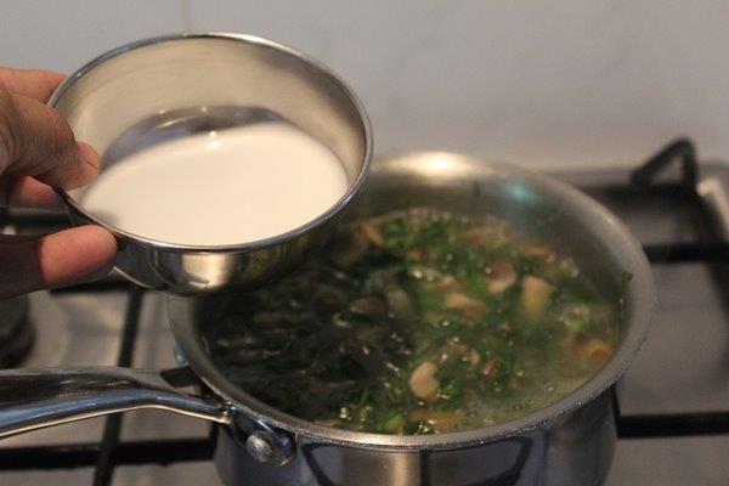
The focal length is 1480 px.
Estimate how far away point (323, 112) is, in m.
0.514
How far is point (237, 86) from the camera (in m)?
0.526
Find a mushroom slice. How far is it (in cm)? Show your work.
Position in the image: (535, 297)
Endpoints: (532, 320), (537, 277)
Span in pixels = √((537 − 532)² + (320 − 277)²) = 43 px
Actual span ≈ 1.6 cm
Distance = focal length × actual span ÷ span in pixels = 1480 × 1.6 ÷ 43 = 55.1 cm
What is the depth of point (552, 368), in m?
0.522
